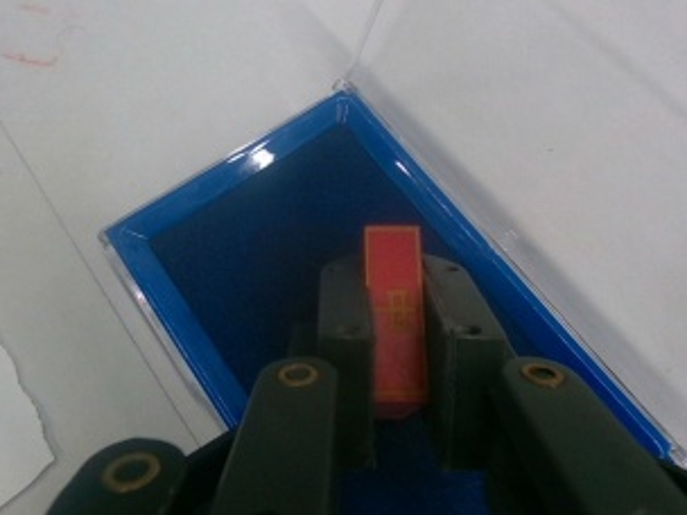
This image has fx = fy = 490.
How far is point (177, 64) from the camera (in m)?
0.172
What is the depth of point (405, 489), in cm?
11.3
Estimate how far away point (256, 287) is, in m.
0.128
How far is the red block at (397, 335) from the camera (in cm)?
9.5
